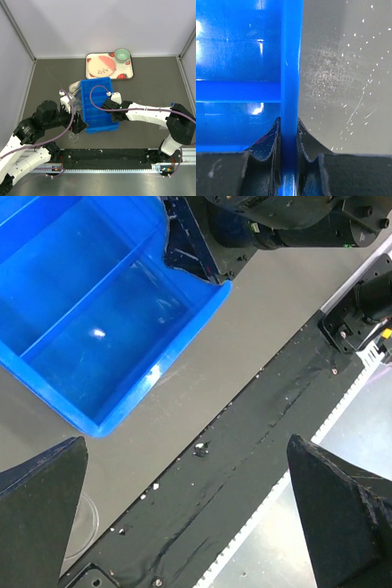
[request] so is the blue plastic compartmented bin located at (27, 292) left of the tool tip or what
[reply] Yes
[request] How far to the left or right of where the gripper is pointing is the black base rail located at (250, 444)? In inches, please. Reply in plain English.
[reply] The left/right displacement of the black base rail located at (250, 444) relative to the tool tip is 3.1 inches right.
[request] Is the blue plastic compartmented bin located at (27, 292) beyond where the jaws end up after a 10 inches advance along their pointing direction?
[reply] No
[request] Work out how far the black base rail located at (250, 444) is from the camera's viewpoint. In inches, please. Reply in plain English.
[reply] Judging by eye, the black base rail located at (250, 444) is 16.8 inches from the camera.
